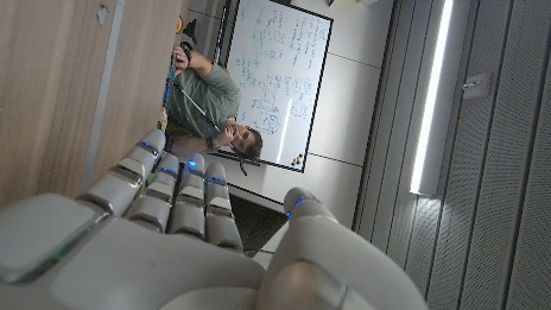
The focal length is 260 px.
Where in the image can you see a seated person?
(206,102)

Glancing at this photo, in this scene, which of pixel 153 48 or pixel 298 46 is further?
pixel 298 46

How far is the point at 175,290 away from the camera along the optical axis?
0.059 m

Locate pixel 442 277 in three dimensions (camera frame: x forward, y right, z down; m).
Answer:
(1.659, 1.000, 0.693)

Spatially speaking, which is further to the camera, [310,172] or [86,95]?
[310,172]

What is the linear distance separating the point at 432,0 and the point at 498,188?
1.551m

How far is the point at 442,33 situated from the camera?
6.430ft

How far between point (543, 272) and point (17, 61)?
1.784 metres

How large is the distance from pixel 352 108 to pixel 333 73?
1.215ft

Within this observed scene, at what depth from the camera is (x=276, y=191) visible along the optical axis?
8.206ft

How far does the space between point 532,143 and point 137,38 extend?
1.777m

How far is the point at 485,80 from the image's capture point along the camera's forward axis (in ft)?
5.653

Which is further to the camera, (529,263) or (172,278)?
(529,263)

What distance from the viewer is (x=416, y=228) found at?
193.7 cm

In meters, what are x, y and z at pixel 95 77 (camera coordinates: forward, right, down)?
(0.229, -0.163, -0.064)

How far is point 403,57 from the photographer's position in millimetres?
2535

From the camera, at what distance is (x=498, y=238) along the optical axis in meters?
1.437

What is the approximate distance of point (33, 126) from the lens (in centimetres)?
16.0
